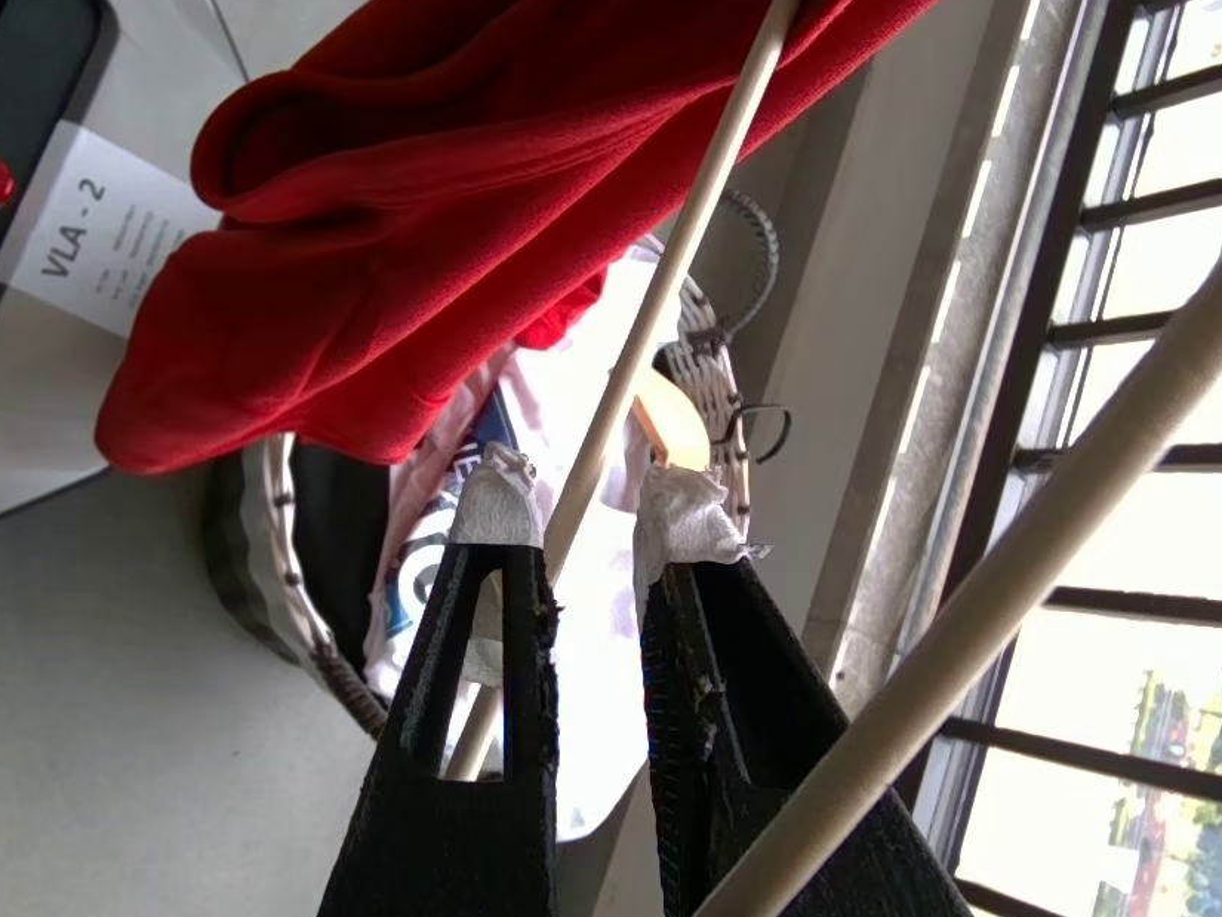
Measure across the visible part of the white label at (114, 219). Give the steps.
Actual size ≈ 10.1 cm
Endpoints: (71, 313), (143, 160)
Size in pixels = √((143 − 71)² + (313 − 160)²) = 169 px
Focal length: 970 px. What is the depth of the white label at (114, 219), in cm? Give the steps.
Depth = focal length × actual size ÷ size in pixels = 970 × 10.1 ÷ 169 = 58.0 cm
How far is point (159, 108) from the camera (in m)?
0.569
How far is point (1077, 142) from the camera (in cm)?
102.8
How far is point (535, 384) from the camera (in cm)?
58.5
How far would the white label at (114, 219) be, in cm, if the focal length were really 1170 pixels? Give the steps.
Depth = focal length × actual size ÷ size in pixels = 1170 × 10.1 ÷ 169 = 69.9 cm
